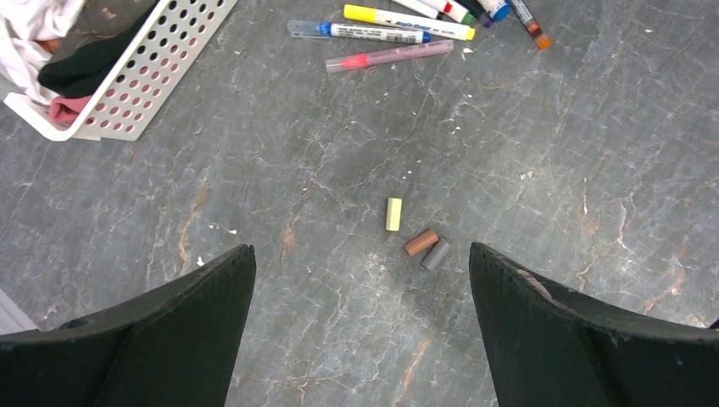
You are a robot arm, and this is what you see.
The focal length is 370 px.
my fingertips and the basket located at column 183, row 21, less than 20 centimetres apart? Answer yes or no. no
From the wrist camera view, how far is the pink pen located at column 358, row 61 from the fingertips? 243 millimetres
